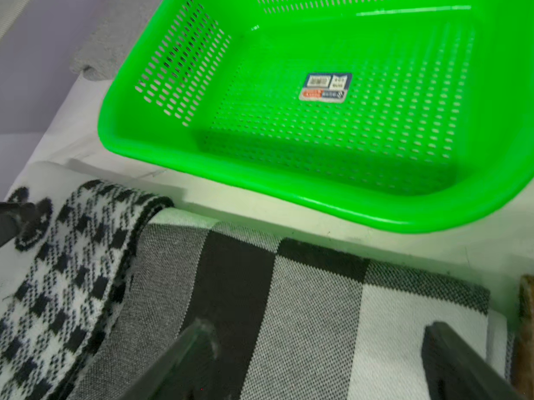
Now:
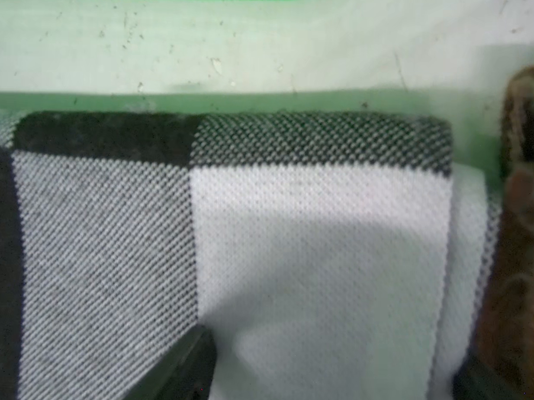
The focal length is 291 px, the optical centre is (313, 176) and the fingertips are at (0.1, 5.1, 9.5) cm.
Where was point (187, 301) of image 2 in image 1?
[349, 350]
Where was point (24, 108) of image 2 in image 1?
[280, 234]
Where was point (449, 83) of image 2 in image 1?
[493, 269]
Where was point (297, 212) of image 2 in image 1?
[413, 316]
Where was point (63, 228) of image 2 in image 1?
[290, 297]
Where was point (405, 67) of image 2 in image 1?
[470, 256]
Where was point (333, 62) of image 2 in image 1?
[432, 245]
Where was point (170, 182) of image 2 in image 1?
[352, 287]
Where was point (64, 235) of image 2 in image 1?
[289, 301]
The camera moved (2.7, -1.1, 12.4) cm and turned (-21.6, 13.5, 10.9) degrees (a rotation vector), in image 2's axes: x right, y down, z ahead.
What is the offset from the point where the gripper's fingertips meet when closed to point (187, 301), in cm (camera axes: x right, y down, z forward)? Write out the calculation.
In image 1: (349, 350)
Lens distortion: small
With the camera's turn undone = (349, 350) rotated by (21.6, -13.5, -10.9) degrees = (298, 221)
Parallax in x = 298 - 187 = 111 px
Pixels from centre = 298 - 313 = -15 px
Depth = (focal length * move right - pixels from centre * move ahead) / parallax = (291 * 2.7 - (-15) * 12.4) / 111 = (785.7 - (-186)) / 111 = 971.7 / 111 = 8.8 cm
Right of the camera: about -3.8 cm
Down from the camera: about 3.5 cm
Offset = (right, down, depth) - fingertips = (-3.8, 3.5, 8.8) - (0.1, 5.1, 9.5) = (-3.9, -1.6, -0.7) cm
Would the fingertips close on that exact spot? maybe
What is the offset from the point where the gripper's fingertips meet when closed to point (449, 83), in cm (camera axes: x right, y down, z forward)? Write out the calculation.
In image 1: (493, 269)
Lens distortion: small, but non-square pixels can throw off triangulation
Depth by eye: about 9.8 cm
Right of the camera: about 4.6 cm
Down from the camera: about -2.9 cm
Offset = (right, down, depth) - fingertips = (4.6, -2.9, 9.8) - (0.1, 5.1, 9.5) = (4.5, -8.0, 0.3) cm
Would the fingertips close on that exact spot? no
